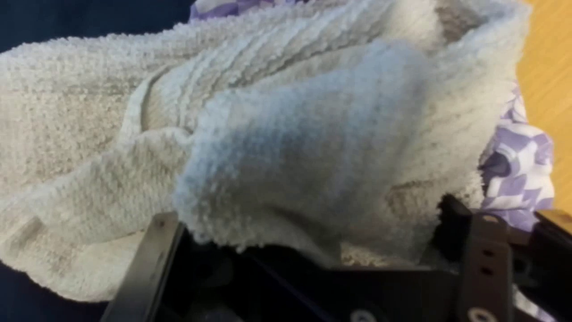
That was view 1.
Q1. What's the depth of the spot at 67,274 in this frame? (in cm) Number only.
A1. 13.4

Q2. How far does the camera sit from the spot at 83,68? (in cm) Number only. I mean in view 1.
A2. 12.1

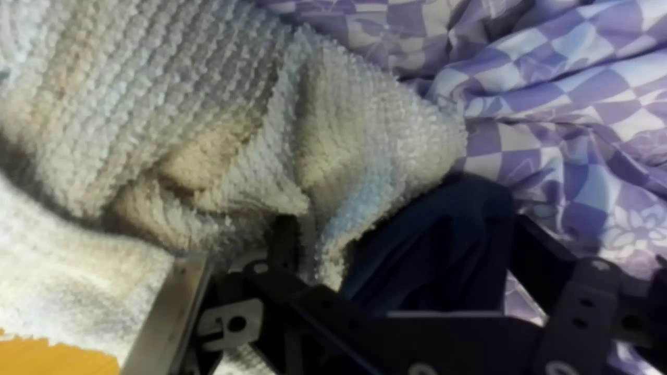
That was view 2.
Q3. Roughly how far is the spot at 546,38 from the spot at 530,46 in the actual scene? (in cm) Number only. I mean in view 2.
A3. 0.6

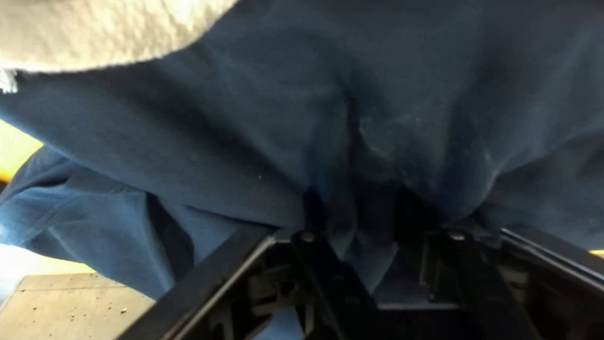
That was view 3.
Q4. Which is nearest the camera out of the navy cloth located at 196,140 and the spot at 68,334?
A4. navy cloth located at 196,140

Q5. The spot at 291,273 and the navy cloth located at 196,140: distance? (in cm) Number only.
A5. 6.1

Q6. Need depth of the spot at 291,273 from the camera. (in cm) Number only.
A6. 11.7

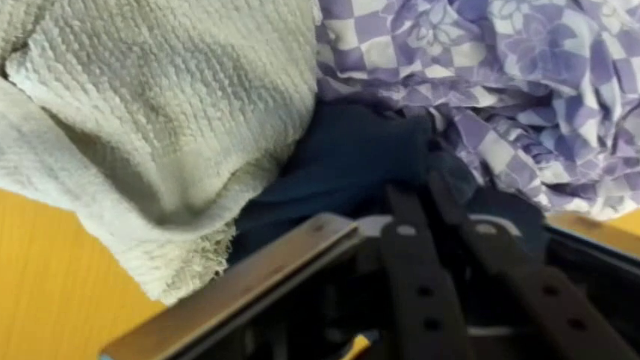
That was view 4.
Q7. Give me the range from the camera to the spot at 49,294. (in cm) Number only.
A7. 37.6

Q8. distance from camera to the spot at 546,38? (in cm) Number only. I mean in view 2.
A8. 13.6

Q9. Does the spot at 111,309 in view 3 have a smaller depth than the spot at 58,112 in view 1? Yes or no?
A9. No

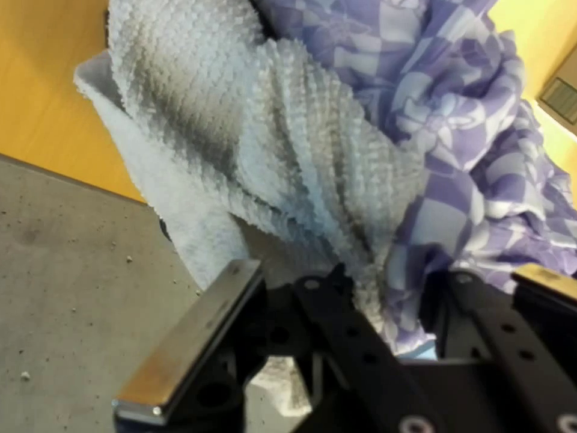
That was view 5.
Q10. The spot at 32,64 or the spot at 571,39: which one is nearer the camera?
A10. spot at 32,64

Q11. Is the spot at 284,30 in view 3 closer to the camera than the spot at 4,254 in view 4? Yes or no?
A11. Yes

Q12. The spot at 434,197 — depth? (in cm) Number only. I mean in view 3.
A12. 14.7

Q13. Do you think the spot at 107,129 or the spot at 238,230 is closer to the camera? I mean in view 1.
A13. spot at 238,230

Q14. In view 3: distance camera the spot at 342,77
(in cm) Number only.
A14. 12.9

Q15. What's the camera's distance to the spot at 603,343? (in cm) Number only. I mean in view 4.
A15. 8.4

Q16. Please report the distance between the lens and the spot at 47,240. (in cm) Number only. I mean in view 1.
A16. 13.2

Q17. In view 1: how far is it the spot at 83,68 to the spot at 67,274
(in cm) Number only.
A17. 8.3

